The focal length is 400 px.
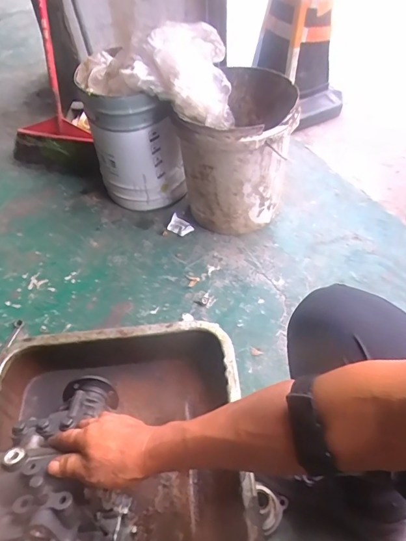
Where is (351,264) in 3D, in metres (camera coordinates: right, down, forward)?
(0.361, -0.015, 0.977)

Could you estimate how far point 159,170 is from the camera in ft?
3.352

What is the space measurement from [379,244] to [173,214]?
529 millimetres

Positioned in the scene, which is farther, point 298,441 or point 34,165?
point 34,165

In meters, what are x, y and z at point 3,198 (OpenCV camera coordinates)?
(-0.591, -0.213, 1.192)

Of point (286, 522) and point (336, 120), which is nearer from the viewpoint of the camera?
point (286, 522)

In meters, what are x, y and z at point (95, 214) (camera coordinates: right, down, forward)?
(-0.297, -0.154, 1.114)

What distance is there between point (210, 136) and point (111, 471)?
63.6cm

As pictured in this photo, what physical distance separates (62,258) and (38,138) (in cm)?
43.3

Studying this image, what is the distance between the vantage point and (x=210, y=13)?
3.892ft

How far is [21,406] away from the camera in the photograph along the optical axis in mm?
759

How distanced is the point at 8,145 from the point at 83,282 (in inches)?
26.34

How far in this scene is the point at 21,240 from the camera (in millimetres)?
1066

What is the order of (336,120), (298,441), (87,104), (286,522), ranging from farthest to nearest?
(336,120), (87,104), (286,522), (298,441)

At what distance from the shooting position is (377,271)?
957 millimetres

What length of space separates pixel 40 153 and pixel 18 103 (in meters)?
0.421

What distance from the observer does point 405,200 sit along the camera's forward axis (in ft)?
4.272

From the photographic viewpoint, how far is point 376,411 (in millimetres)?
278

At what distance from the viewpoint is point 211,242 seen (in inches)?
41.03

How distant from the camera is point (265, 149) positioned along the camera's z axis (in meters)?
0.845

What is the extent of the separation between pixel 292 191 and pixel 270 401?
901mm

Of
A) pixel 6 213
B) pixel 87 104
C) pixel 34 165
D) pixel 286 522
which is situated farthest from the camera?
pixel 34 165

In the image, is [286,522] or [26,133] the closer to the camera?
[286,522]
